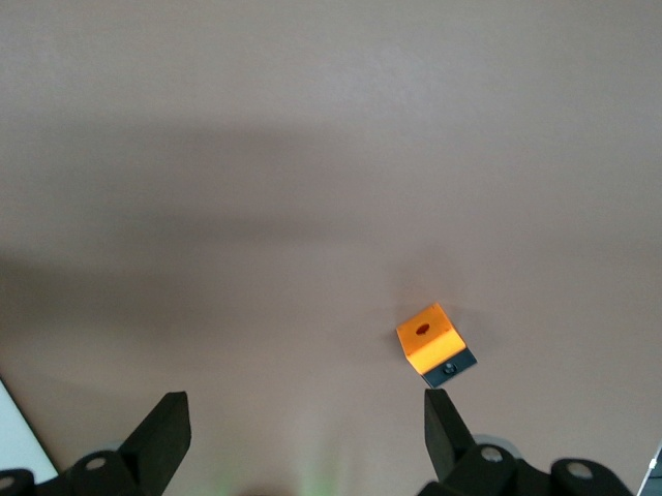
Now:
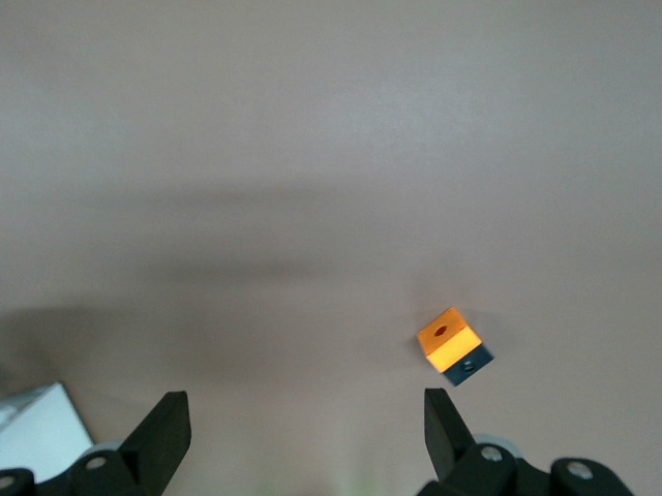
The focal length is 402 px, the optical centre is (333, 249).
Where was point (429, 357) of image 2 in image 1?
[410, 357]
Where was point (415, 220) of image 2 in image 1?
[406, 207]
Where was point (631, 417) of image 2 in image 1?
[602, 421]
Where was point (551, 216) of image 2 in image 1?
[554, 213]
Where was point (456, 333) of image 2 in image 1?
[440, 334]
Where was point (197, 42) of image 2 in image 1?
out of view
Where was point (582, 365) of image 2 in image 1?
[563, 369]
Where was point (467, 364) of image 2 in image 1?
[448, 367]
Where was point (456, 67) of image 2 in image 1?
[471, 33]
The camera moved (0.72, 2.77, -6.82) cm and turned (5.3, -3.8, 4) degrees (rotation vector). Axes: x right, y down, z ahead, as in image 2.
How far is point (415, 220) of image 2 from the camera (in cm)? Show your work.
Same point in image 1: (406, 207)
Lens distortion: small
With the camera's turn undone = (406, 207) rotated by (-5.3, 3.8, -4) degrees = (432, 238)
Parallax in y = 238 - 220 = 18 px
Pixels from centre = 238 - 249 = -11 px
Depth = (focal length * move down - pixels from centre * move ahead) / parallax = (402 * 2.77 - (-11) * (-6.82)) / 18 = (1113.54 - 75.02) / 18 = 1038.52 / 18 = 57.7 cm
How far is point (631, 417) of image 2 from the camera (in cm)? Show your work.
Same point in image 1: (602, 421)
Lens distortion: small
With the camera's turn undone = (602, 421) rotated by (-5.3, 3.8, -4) degrees = (670, 455)
Parallax in x = 670 - 631 = 39 px
Pixels from centre = 670 - 333 = 337 px
Depth = (focal length * move right - pixels from centre * move ahead) / parallax = (402 * 0.72 - 337 * (-6.82)) / 39 = (289.44 - (-2298.34)) / 39 = 2587.78 / 39 = 66.4 cm
